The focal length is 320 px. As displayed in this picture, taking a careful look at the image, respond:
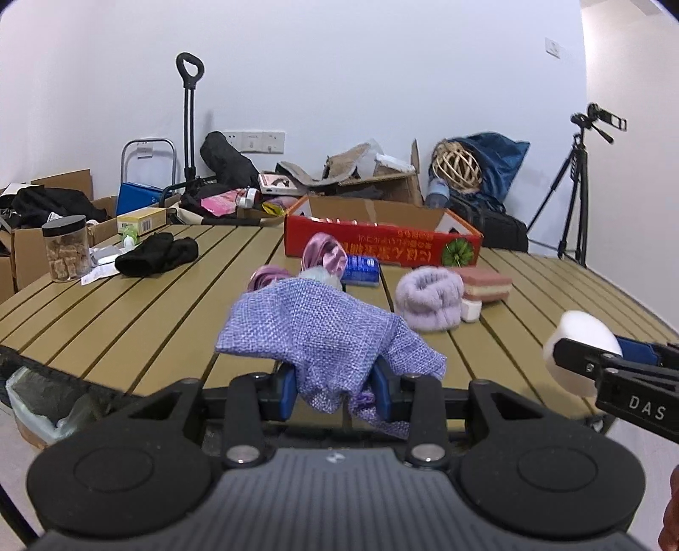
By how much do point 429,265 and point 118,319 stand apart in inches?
18.79

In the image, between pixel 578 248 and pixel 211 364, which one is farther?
pixel 578 248

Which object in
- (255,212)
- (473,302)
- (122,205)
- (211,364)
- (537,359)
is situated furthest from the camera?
(122,205)

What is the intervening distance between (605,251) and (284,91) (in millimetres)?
2652

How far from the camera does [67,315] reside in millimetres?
299

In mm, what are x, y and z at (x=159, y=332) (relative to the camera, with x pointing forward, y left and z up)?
(300, 191, -53)

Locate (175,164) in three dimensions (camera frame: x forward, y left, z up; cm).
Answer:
(116.4, 69.5, 50.9)

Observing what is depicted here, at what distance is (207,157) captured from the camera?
1101 mm

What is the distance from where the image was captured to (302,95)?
3.610 ft

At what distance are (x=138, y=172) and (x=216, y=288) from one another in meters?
1.204

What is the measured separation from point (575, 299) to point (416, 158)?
0.641 metres

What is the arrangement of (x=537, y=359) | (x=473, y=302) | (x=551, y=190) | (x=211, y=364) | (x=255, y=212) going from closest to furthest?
(x=211, y=364), (x=537, y=359), (x=473, y=302), (x=255, y=212), (x=551, y=190)

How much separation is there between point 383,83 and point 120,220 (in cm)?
106.4

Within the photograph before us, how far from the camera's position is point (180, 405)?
0.077m

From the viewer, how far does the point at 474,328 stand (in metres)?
0.364

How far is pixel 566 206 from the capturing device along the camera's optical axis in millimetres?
1238

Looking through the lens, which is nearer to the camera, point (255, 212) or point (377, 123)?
point (255, 212)

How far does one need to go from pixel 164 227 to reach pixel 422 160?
1000 millimetres

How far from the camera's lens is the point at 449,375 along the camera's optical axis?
277mm

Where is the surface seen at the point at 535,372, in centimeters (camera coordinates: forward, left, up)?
(27.7, -20.9, -9.4)

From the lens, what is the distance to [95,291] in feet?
1.197

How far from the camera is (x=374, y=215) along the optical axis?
2.389ft

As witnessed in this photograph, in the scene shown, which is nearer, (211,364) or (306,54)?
(211,364)
